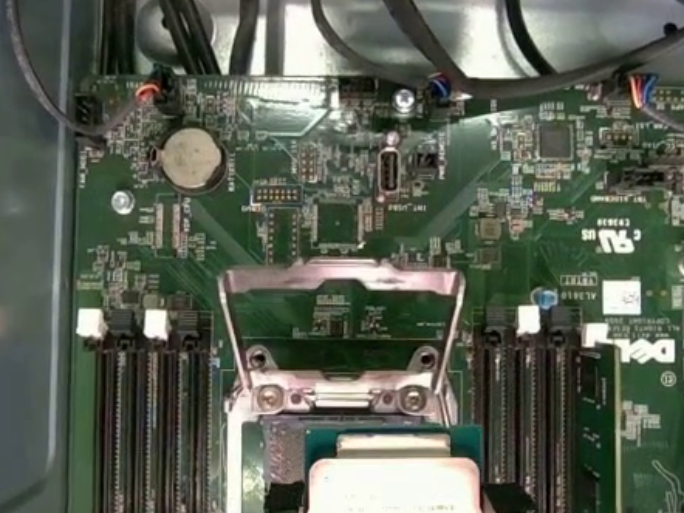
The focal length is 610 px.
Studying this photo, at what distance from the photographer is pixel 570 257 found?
205 millimetres

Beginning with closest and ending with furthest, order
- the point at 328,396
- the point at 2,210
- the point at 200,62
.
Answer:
the point at 2,210
the point at 328,396
the point at 200,62

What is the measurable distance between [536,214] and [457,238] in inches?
1.12

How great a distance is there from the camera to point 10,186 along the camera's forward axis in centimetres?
17.4

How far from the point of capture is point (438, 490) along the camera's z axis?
145mm

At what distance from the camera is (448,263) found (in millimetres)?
205

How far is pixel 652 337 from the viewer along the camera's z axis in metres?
0.203

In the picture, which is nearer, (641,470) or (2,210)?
(2,210)

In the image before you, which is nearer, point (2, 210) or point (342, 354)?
point (2, 210)

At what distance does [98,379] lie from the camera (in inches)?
7.89

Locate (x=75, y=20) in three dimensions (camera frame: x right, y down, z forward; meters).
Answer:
(-0.091, -0.080, 0.210)

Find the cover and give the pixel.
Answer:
[342, 271]

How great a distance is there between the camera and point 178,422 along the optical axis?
201 mm

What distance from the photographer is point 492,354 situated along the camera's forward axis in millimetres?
200

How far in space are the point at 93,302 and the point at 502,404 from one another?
0.459 feet

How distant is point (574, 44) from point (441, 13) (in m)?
0.050

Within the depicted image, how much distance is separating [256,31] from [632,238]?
0.153 metres

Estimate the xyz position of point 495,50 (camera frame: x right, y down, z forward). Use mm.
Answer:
(57, -76, 224)
